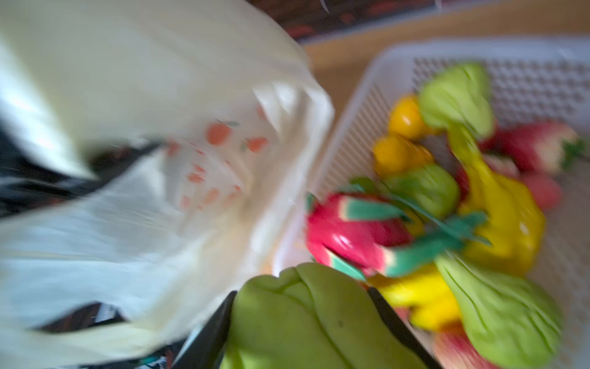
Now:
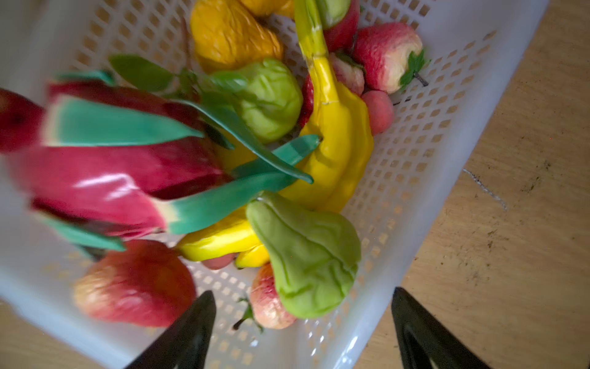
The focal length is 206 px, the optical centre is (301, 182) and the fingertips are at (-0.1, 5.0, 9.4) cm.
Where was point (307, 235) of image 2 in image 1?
[497, 288]
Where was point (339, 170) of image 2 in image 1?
[513, 238]
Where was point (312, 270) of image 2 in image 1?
[509, 317]
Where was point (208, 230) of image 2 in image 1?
[397, 281]
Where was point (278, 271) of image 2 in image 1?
[471, 315]
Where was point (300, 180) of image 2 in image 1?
[480, 244]
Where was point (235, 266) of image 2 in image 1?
[410, 324]
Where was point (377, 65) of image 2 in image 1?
[528, 155]
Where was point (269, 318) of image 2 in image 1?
out of view
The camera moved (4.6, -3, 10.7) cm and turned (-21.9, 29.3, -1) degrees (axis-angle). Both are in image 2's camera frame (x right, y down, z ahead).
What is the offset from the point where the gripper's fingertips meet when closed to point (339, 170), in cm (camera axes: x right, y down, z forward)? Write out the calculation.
Same point in image 1: (513, 238)
Lens distortion: small
Without the rotation = (513, 238) rotated by (21.9, -29.3, 1) degrees = (359, 154)
Parallax in x = 359 - 339 = 20 px
Pixels from centre = 359 - 301 = 58 px
Depth = (focal length * move right - pixels from centre * move ahead) / parallax = (206 * 4.6 - 58 * 10.7) / 20 = (947.6 - 620.6) / 20 = 327 / 20 = 16.4 cm
Right of the camera = (x - centre x) * depth / focal length = (339 - 301) * 16.4 / 206 = 3.0 cm
Down from the camera = (y - centre y) * depth / focal length = (170 - 182) * 16.4 / 206 = -1.0 cm
From the fingertips = (right, down, depth) - fingertips = (3.0, -1.0, 16.4) - (-0.1, 5.0, 9.4) = (3.1, -6.0, 7.0) cm
Between the fingers? no
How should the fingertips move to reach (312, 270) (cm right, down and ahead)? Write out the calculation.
Same point in image 1: (509, 317)
Lens distortion: small
Without the rotation = (509, 317) rotated by (21.9, -29.3, 1) degrees = (346, 205)
Parallax in y = 205 - 270 = -65 px
Pixels from centre = 205 - 182 = 23 px
Depth = (focal length * move down - pixels from centre * move ahead) / parallax = (206 * (-3) - 23 * 10.7) / (-65) = (-618 - 246.1) / (-65) = -864.1 / (-65) = 13.3 cm
Right of the camera ≈ 0.7 cm
Down from the camera ≈ 5.3 cm
From the fingertips = (right, down, depth) - fingertips = (0.7, 5.3, 13.3) - (-0.1, 5.0, 9.4) = (0.8, 0.3, 3.9) cm
Between the fingers? no
